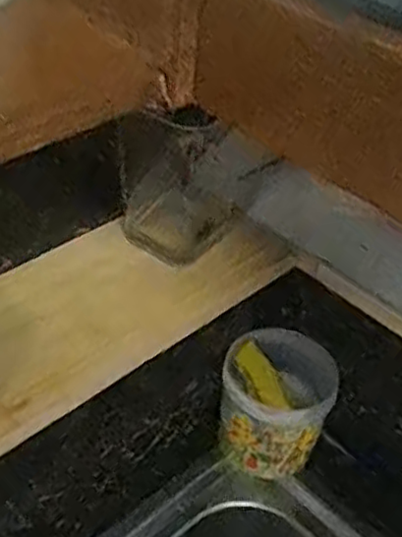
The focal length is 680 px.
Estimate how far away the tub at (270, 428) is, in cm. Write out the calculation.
Edge pixels: (277, 327), (277, 479)
Physical span ≈ 16.2 cm
Span in pixels = 479 - 327 = 152 px
Depth = focal length × physical span / span in pixels = 680 × 16.2 / 152 = 72.5 cm
